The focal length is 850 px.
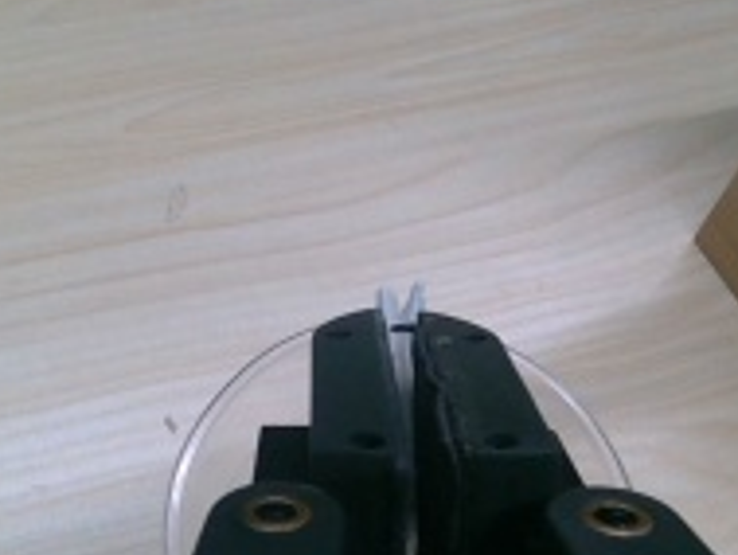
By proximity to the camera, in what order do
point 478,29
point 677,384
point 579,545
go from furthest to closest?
1. point 478,29
2. point 677,384
3. point 579,545

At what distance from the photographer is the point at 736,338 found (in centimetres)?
26.8

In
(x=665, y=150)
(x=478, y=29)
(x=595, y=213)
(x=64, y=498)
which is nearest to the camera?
(x=64, y=498)

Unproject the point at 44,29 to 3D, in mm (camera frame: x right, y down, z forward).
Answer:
(-126, -95, 329)

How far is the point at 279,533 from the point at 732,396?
0.719ft

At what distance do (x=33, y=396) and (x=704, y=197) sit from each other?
0.232 m

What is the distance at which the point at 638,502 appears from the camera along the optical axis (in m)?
0.075

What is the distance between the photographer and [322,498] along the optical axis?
74 mm

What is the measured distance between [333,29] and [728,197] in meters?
0.163

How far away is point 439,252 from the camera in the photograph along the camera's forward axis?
278 mm

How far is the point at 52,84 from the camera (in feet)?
1.019

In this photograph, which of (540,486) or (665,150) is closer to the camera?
(540,486)

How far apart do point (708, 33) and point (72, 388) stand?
0.291m

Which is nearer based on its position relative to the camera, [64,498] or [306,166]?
[64,498]

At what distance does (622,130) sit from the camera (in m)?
0.323

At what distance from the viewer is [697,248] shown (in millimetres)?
290

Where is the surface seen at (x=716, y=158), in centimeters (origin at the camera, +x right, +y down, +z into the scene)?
(12.6, -4.3, 31.8)

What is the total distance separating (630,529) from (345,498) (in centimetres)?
2.6

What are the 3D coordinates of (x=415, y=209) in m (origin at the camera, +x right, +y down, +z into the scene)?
(0.015, -0.022, 0.289)

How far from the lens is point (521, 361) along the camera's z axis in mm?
254

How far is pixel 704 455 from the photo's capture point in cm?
24.1

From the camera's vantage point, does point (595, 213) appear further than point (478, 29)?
No

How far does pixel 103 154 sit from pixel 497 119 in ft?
0.467
